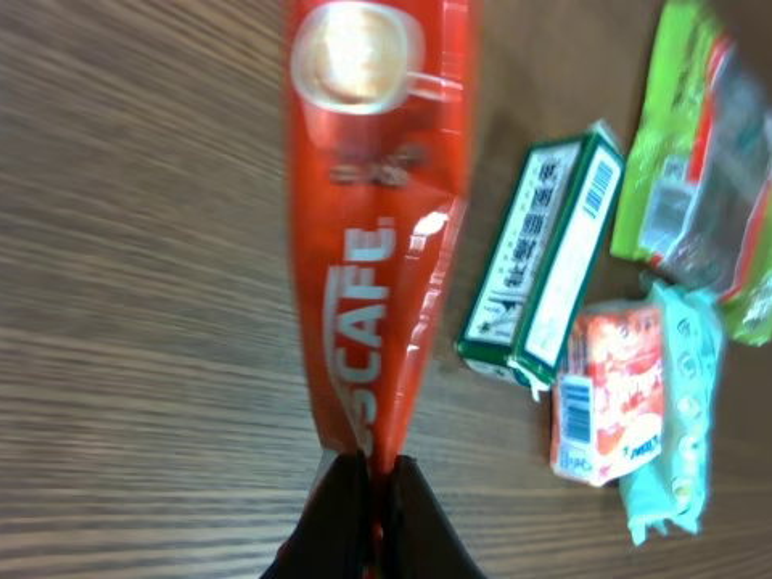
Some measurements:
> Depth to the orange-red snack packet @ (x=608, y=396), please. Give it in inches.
8.5
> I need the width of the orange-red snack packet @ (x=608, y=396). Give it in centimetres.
4.9
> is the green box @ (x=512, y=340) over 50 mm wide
no
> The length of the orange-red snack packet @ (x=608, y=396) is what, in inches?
2.9
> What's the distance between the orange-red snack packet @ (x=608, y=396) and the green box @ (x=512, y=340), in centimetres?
6.6
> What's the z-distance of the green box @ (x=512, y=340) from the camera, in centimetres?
18.0
